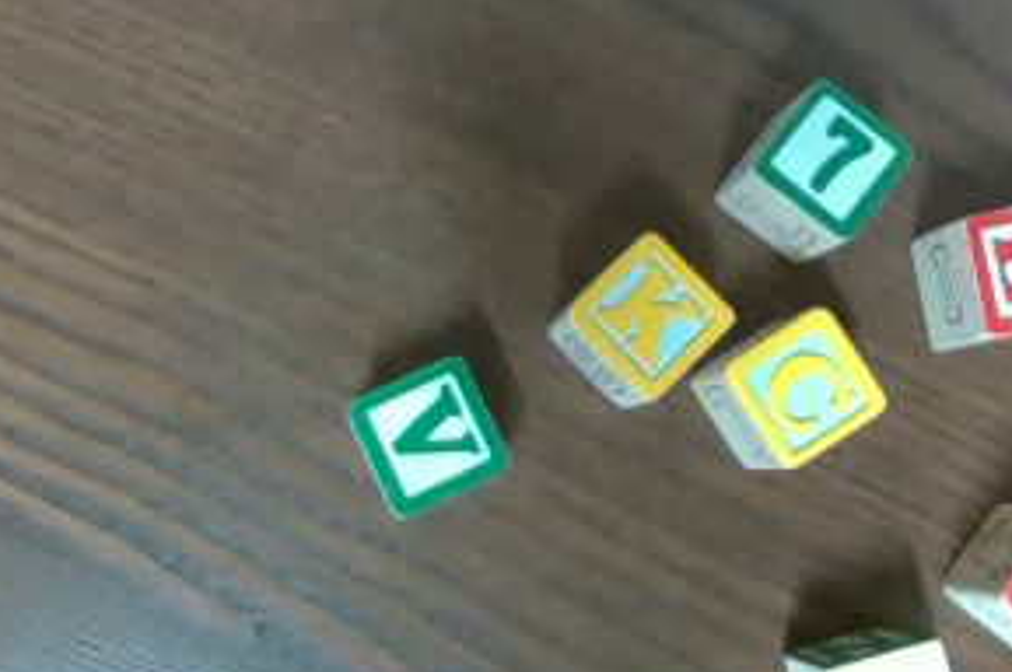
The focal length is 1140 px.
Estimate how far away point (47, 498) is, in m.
0.30
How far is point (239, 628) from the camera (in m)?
0.30
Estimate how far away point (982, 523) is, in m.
0.30
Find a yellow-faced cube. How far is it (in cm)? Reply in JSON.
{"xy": [642, 323], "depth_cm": 27.1}
